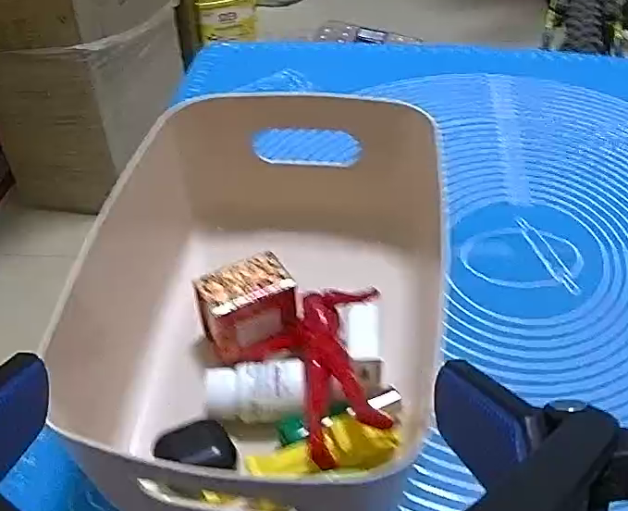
Question: Please determine how far apart the red patterned box at (245,301) and the blue mat at (597,264) are. Use centimeters.
Answer: 29.5 cm.

Question: Please determine how far apart the beige bin at (116,236) and the white bottle at (254,389) are. Use centimeters.
Answer: 13.2 cm.

Question: Please determine how far apart the surface at (144,18) and the surface at (263,479) are. Use centimeters.
Answer: 113.4 cm.

Question: Please determine how far apart the surface at (57,56) and the surface at (528,259) are. Use centimeters.
Answer: 86.5 cm.

Question: Please determine how far apart the surface at (336,323) and the surface at (621,452) are. Use centimeters.
Answer: 36.3 cm.

Question: What depth would a depth sensor at the camera report for the blue mat at (597,264)? Use centimeters.
Answer: 53.9 cm.

Question: How far is the surface at (621,452) from where the picture was taken? Use centimeters.
Answer: 9.3 cm.

Question: Depth reading at the red patterned box at (245,301)? Use centimeters.
Answer: 44.6 cm.

